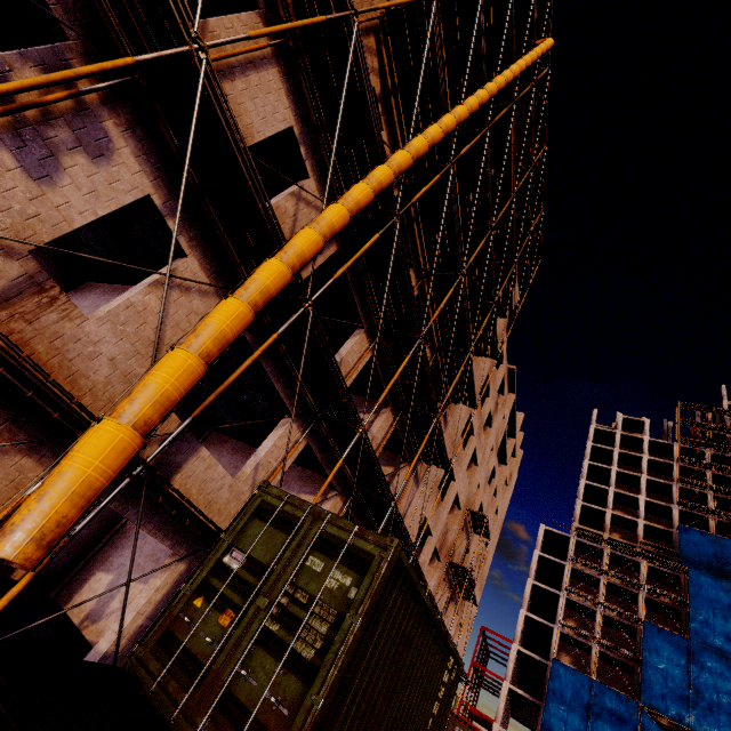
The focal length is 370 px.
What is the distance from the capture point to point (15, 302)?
4973 millimetres

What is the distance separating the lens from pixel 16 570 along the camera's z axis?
11922mm

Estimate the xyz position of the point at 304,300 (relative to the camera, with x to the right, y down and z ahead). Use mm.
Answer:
(-1202, -1270, 7191)

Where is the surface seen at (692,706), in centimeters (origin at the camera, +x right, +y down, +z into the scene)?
(3237, 3373, 3616)

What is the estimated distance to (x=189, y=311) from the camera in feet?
23.1

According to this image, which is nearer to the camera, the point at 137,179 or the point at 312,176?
the point at 137,179

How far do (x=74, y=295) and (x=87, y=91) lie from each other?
8.50m

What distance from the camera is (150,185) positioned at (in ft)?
20.1

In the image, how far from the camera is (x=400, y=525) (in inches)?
516

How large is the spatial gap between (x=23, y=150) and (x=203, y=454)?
571cm

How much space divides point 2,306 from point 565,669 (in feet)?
185

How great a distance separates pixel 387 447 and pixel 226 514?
35.1 ft

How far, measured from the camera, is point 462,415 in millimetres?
23391

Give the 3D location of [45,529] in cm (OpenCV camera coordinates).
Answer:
(-241, 123, 275)

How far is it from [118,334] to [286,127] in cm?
583

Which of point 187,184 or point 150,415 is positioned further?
point 187,184

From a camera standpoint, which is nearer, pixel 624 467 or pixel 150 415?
pixel 150 415

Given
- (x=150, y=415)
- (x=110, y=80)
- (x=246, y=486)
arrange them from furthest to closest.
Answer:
(x=246, y=486), (x=110, y=80), (x=150, y=415)

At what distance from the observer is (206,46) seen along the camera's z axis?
481 centimetres

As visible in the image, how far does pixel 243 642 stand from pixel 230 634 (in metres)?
0.23

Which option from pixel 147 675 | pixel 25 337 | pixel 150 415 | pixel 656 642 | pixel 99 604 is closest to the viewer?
pixel 150 415

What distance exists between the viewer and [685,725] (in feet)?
116

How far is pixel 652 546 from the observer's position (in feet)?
167
